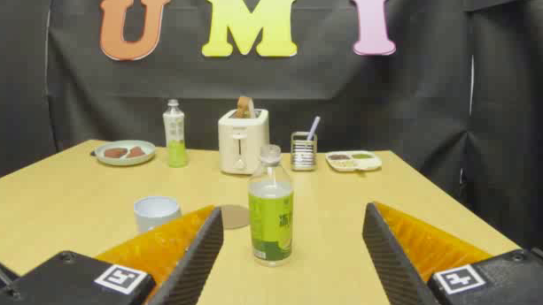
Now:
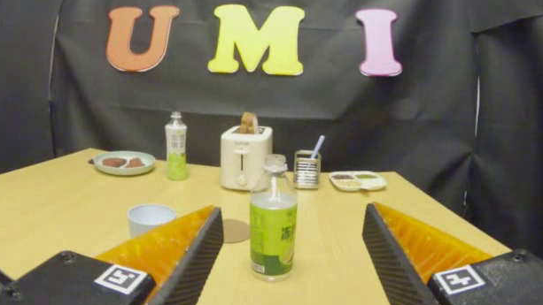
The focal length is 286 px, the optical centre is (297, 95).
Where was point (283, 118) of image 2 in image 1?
[279, 99]
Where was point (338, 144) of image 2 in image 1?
[334, 123]
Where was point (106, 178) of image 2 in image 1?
[108, 169]
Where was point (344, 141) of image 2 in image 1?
[339, 119]
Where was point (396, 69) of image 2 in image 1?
[390, 48]
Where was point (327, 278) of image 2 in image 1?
[325, 260]
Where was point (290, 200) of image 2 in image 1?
[286, 188]
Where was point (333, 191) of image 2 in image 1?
[330, 172]
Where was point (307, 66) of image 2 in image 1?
[301, 47]
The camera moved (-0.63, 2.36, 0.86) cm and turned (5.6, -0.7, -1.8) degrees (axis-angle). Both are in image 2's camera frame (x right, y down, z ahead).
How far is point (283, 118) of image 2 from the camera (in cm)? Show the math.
Same point in image 1: (279, 99)
Lens distortion: small
Corrected for the turn = (279, 99) rotated by (-5.6, 0.7, 1.8) degrees = (282, 127)
Parallax in y = 127 - 118 = 9 px, too small to triangulate
Depth ≈ 100.5 cm
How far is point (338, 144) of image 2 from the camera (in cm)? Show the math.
Same point in image 1: (334, 123)
Lens distortion: too large to triangulate
Depth ≈ 101.4 cm
